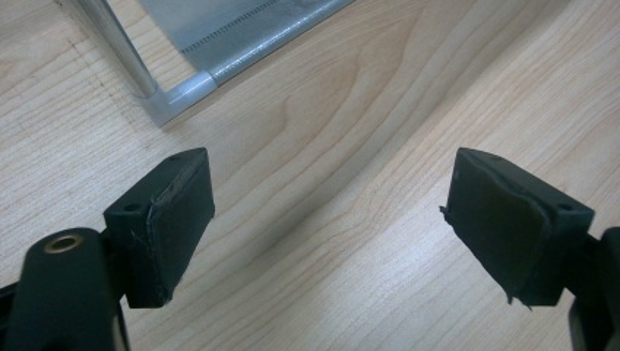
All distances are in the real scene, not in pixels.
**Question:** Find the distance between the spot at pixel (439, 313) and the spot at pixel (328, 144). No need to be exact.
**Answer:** 10 cm

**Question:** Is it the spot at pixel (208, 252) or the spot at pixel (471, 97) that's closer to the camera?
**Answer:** The spot at pixel (208, 252)

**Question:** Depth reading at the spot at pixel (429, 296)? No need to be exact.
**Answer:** 15 cm

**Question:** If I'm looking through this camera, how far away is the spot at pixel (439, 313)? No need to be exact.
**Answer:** 15 cm

